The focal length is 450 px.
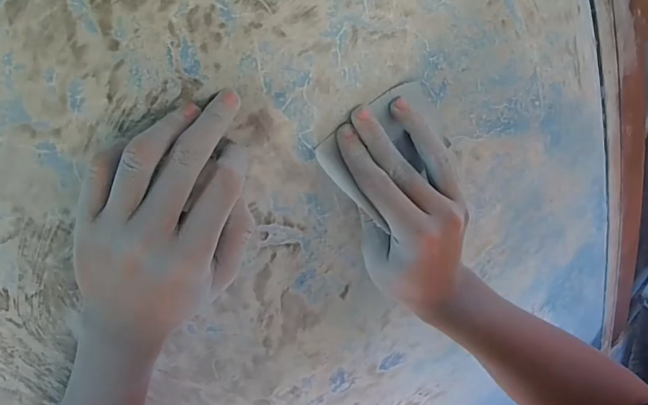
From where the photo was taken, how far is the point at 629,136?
49.9cm

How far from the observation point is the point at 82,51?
0.681 ft

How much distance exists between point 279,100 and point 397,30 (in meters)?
0.093

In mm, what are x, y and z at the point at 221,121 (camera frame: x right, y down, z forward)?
(-57, -43, 238)

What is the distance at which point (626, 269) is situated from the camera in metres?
0.717

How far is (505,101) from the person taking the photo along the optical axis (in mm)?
357

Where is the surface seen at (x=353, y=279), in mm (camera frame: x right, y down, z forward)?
(24, 66, 378)

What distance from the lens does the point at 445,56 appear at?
12.11 inches

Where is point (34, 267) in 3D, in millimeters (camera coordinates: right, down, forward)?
(-194, 48, 250)

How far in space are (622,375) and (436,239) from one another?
0.222m

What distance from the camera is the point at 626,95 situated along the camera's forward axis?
0.451 m

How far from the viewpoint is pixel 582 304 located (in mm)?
669

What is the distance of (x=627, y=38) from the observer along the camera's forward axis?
1.330 ft

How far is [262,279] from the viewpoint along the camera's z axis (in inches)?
13.28
